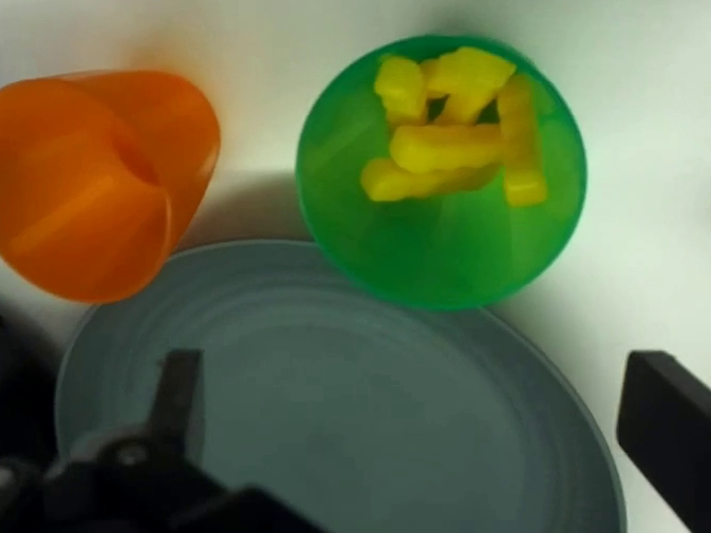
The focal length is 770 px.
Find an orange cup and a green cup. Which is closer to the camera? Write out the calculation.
Orange cup: at (89, 155), depth ~ 31.7 cm
Green cup: at (441, 252), depth ~ 24.7 cm
Depths: 24.7 < 31.7
Closer: green cup
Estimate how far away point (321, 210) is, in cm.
24.1
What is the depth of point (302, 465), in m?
0.384
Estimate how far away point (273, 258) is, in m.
0.327
